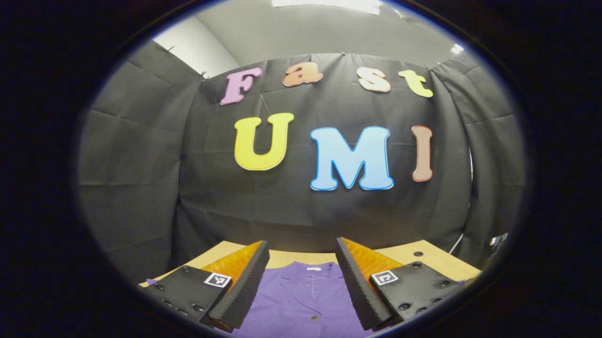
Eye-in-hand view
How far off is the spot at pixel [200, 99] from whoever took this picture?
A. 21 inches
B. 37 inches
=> B.
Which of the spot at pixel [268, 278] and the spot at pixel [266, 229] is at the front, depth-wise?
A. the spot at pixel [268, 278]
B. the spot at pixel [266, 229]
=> A.
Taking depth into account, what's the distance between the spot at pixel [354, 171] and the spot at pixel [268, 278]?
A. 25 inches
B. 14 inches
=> A.
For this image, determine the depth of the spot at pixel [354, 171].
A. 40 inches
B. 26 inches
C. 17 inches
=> B.
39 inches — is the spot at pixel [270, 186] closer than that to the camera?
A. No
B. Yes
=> B.
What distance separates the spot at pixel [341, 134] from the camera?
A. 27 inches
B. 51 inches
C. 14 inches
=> A.
